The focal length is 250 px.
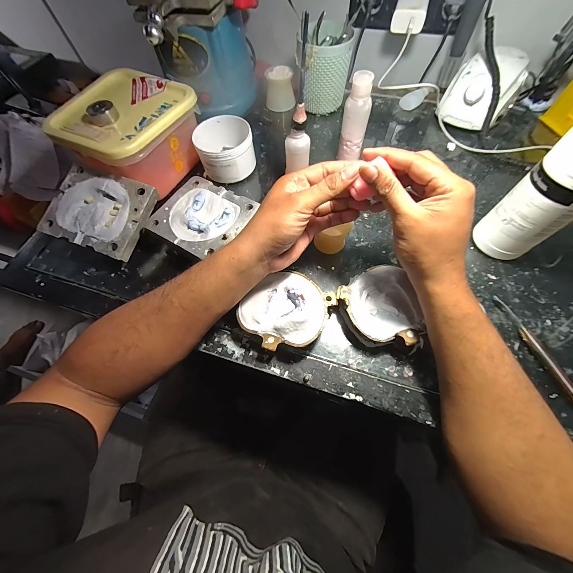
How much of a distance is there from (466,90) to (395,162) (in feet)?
1.20

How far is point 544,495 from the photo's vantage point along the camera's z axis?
18.5 centimetres

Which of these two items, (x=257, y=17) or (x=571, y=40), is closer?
(x=571, y=40)

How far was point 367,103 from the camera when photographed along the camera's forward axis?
35.3 centimetres

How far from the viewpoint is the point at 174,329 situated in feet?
0.83

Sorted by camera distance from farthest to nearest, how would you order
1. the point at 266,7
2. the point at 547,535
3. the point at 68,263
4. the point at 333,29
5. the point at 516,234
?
the point at 266,7, the point at 333,29, the point at 68,263, the point at 516,234, the point at 547,535

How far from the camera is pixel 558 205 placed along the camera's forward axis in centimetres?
25.7

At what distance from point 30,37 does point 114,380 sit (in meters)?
1.08

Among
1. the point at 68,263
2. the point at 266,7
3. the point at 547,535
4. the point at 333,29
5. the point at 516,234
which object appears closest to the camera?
the point at 547,535

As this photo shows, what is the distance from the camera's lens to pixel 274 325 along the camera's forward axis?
28.4 centimetres

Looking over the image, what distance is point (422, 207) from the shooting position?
21.6cm

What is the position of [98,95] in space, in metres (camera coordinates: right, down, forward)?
(-0.289, -0.295, 0.383)

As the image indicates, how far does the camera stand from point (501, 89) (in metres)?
0.41

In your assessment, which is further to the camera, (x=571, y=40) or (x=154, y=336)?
(x=571, y=40)

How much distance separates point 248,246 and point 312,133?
35.6 cm

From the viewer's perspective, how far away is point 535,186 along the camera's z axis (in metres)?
0.26

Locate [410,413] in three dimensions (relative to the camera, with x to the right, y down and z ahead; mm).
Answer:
(134, 138, 270)

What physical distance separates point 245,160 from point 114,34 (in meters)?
0.76

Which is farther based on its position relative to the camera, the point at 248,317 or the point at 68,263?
the point at 68,263

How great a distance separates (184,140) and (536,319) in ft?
1.82

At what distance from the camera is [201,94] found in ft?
1.46

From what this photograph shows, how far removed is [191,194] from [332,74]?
13.22 inches

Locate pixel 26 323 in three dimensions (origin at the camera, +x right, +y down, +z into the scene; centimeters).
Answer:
(-129.0, 18.4, 123.5)
